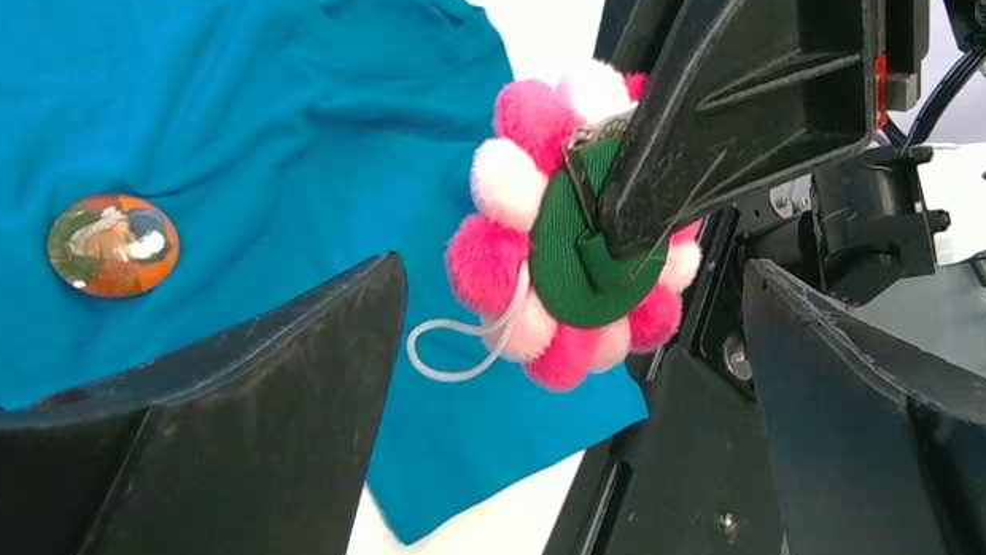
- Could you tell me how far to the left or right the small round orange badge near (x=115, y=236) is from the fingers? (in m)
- left by 0.186 m
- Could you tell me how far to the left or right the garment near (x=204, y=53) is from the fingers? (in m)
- left by 0.181 m
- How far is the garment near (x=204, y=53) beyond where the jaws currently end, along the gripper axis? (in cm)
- approx. 17.1 cm
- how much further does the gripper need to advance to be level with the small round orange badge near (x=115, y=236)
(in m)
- approx. 0.073 m
